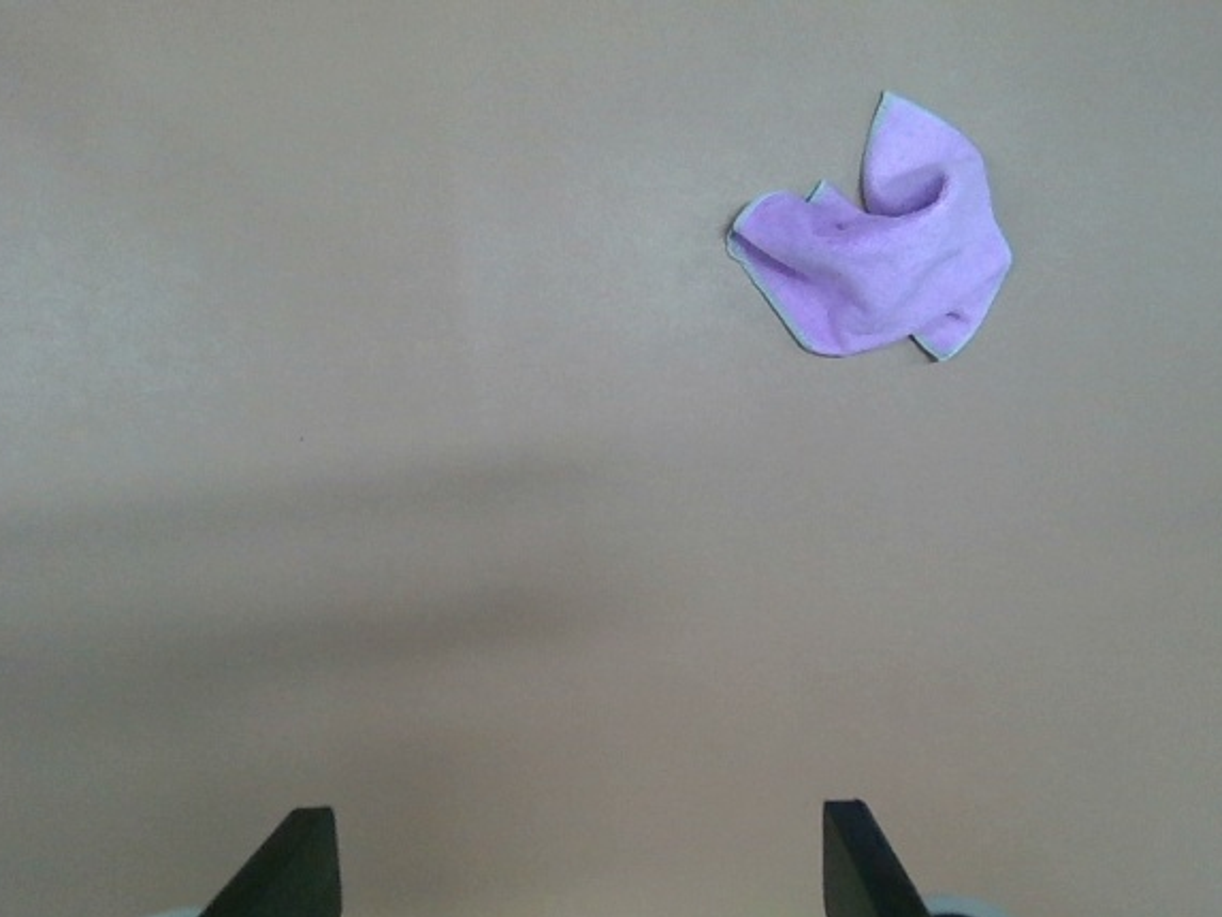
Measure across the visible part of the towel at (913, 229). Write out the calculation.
True size ≈ 16.9 cm
Opposite edges: (790, 329), (984, 172)
Apparent size = √((984 − 790)² + (329 − 172)²) = 250 px
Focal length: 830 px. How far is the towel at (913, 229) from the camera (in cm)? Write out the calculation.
Depth = focal length × true size ÷ apparent size = 830 × 16.9 ÷ 250 = 56.1 cm
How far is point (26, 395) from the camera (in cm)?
58.2
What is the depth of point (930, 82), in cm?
55.7
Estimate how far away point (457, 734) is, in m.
0.643
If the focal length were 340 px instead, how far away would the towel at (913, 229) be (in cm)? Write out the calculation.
Depth = focal length × true size ÷ apparent size = 340 × 16.9 ÷ 250 = 23.0 cm
